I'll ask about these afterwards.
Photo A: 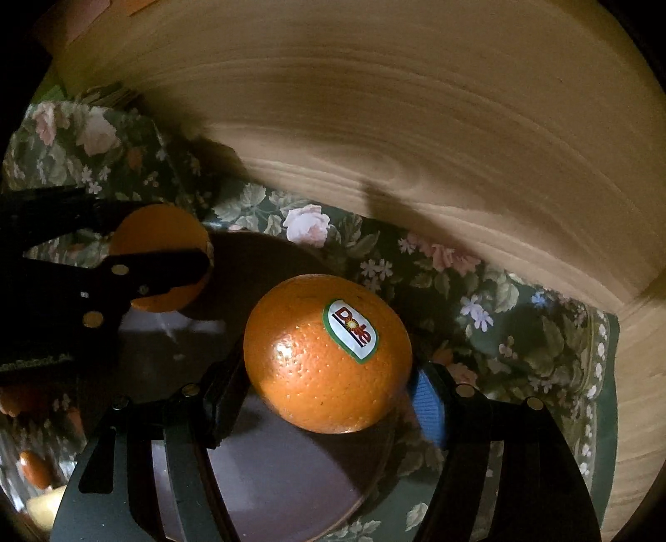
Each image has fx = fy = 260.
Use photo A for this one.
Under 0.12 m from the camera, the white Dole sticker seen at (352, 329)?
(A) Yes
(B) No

A

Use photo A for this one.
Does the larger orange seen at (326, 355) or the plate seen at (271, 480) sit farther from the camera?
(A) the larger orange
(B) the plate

B

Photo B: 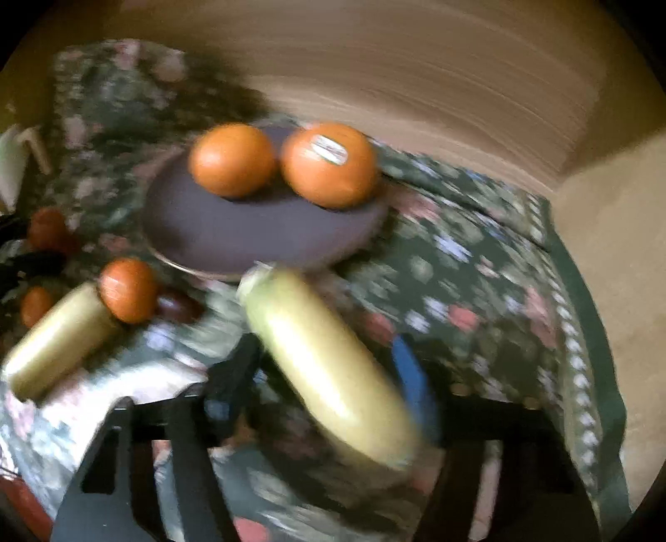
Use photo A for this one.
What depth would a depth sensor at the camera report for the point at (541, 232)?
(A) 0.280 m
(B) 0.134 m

B

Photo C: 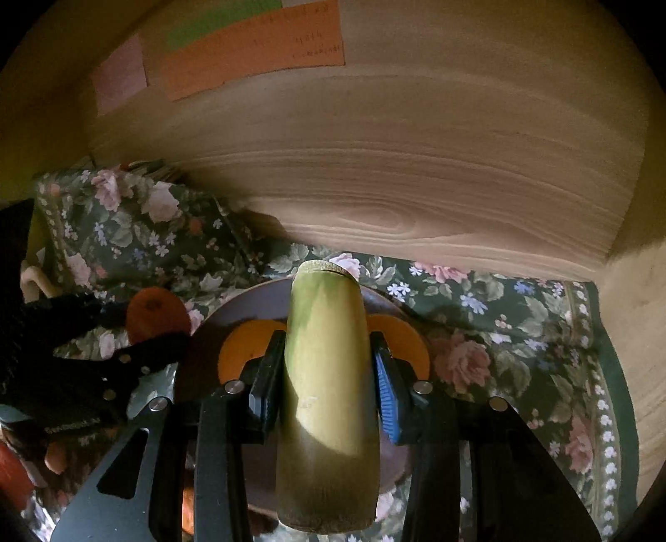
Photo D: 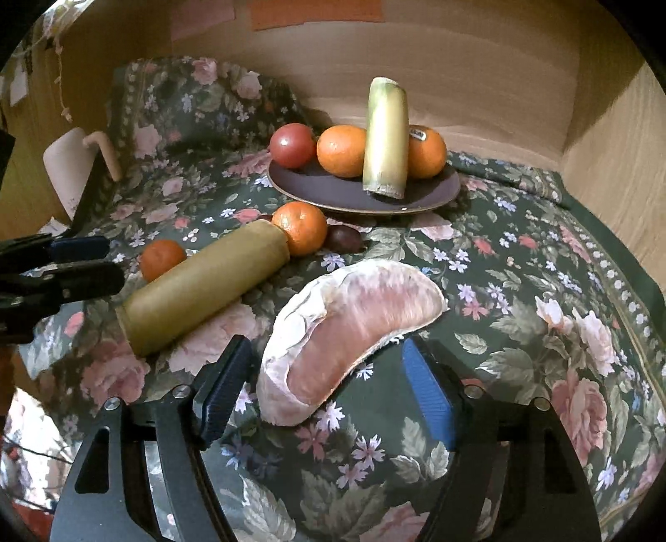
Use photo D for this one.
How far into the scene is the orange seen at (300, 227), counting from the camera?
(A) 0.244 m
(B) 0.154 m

B

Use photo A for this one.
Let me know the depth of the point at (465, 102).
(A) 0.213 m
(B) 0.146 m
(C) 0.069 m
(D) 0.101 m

D

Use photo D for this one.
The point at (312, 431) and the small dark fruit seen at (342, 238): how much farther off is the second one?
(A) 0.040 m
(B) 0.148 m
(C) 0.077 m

C

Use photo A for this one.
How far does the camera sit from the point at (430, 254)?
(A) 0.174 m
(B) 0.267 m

A

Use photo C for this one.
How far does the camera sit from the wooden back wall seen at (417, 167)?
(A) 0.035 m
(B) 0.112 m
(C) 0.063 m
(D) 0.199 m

D

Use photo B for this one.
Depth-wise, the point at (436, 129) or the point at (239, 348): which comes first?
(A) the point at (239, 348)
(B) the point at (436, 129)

A

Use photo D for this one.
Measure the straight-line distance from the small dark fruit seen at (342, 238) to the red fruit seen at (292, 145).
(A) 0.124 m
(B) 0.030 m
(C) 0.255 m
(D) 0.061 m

A

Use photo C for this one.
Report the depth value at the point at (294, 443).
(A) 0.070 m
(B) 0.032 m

A

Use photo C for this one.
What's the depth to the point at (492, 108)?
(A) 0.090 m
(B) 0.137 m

B

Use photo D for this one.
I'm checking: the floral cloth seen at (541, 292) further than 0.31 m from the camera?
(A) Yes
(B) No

B

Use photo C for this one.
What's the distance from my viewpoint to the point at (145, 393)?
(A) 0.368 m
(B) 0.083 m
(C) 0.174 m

C

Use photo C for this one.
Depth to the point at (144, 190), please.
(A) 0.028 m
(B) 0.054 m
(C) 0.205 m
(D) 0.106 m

C

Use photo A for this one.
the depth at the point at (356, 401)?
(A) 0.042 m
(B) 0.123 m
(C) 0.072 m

C

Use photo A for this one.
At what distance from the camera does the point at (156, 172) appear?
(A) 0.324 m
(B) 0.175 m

B

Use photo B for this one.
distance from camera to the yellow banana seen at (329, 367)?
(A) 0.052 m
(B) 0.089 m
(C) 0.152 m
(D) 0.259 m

B

